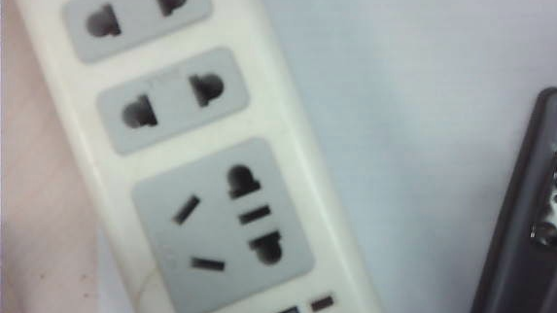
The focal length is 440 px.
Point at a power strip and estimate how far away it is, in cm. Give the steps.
Location: (162, 63)
Endpoints: (101, 218), (312, 136)
Span in the image = √((312 - 101)² + (218 - 136)²) = 226 px
Physical span ≈ 5.3 cm
Depth = focal length · physical span / span in the image = 440 · 5.3 / 226 = 10.3 cm
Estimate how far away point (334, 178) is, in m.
0.140
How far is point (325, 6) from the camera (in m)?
0.141
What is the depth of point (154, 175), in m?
0.103
